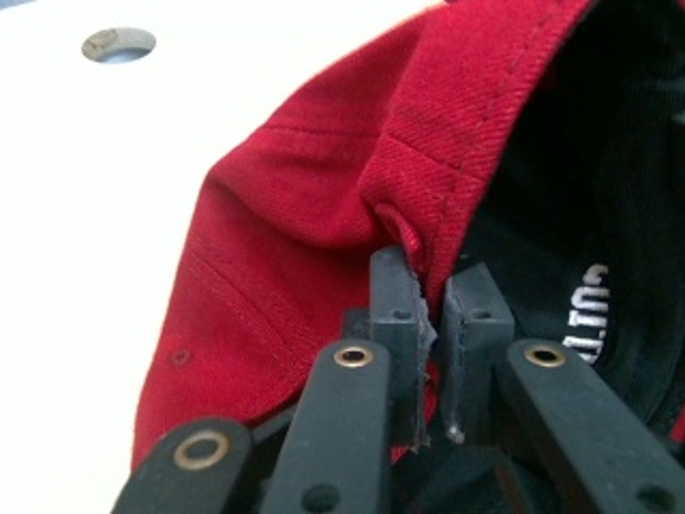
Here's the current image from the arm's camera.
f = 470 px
Query: How much distance separates the camera from pixel [281, 99] (centimetres)? A rough figure will do.
Result: 31 cm.
Query: From where this photo was taken, how far away is pixel [504, 455] (centimetres)? A rough figure will do.
Result: 7 cm.
Query: Kindly provide the distance between pixel [638, 243] and pixel [360, 249]. (in centimetres) A rough figure will do.
Result: 8 cm.
Query: Let me know the depth of pixel [615, 80]. (in centimetres) A rough figure will do.
Result: 11 cm.
Query: Checking: how far is pixel [641, 157] from my camera right now (centimetres)? A rough figure will do.
Result: 11 cm.
Query: From where this photo was taken, how far away is pixel [360, 249] (centimetres)? A rough figure will do.
Result: 14 cm.
Query: the depth at pixel [638, 243] (centimetres)? A rough figure will do.
Result: 12 cm.
